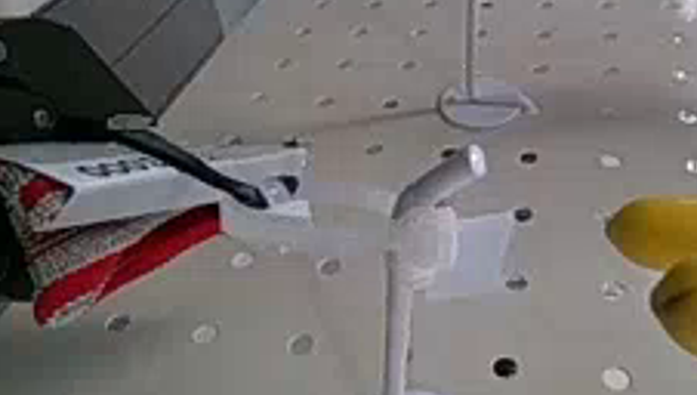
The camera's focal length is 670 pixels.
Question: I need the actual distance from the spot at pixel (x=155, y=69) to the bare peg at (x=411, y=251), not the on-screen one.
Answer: Around 69.7 cm.

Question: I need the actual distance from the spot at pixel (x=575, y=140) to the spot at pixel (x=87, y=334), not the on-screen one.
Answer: Around 17.3 cm.

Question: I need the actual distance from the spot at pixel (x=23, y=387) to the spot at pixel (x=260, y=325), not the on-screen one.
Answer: Around 6.6 cm.

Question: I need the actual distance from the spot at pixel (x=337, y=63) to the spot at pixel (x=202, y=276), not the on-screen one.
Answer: Around 12.6 cm.

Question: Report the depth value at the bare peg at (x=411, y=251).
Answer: It's about 10.0 cm away.

